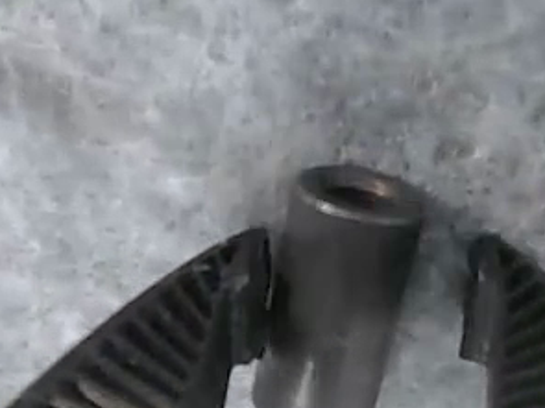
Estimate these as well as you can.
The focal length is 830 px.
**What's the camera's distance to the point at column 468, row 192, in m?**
Its depth is about 0.117 meters.

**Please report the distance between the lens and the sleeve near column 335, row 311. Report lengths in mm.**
111 millimeters or so.

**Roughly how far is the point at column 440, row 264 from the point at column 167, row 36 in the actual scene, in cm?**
Approximately 5.1 centimeters.

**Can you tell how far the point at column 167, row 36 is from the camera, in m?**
0.113 meters, roughly.

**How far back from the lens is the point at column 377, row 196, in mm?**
Looks like 113 millimeters.

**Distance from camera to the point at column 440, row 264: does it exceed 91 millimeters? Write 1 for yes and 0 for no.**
1

